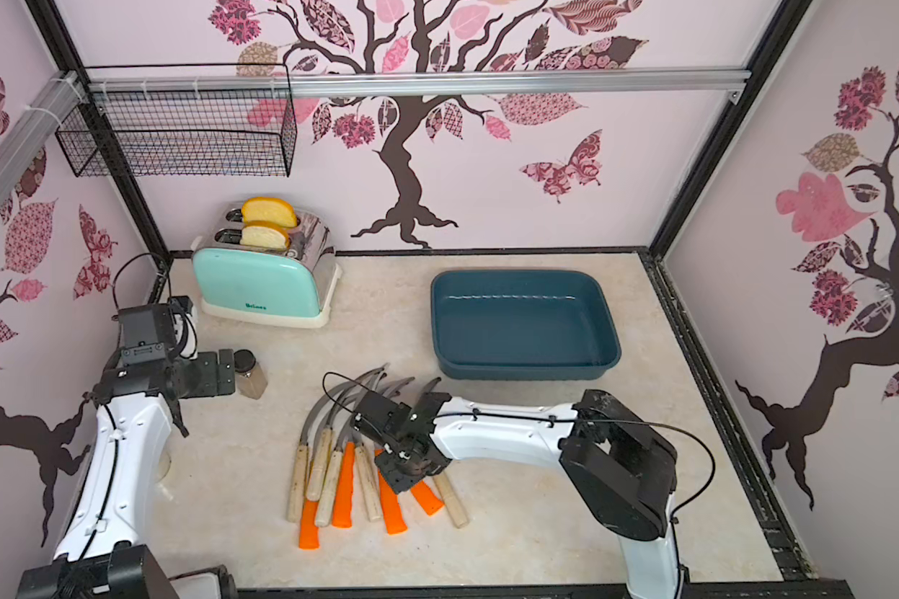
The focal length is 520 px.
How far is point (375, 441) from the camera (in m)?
0.732
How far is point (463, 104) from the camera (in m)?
1.007
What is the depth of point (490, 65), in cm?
94.8
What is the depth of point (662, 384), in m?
1.013
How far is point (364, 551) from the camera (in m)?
0.823
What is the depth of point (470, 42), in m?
0.913
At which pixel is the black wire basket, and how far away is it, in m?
(112, 135), 0.994 m
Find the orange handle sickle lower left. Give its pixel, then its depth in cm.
(309, 526), 83.5 cm
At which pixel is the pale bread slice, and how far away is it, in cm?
(255, 235), 100.4 cm
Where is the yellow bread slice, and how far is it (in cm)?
(270, 210), 102.7 cm
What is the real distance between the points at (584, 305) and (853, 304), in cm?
44.0
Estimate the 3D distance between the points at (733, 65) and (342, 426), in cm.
97.1
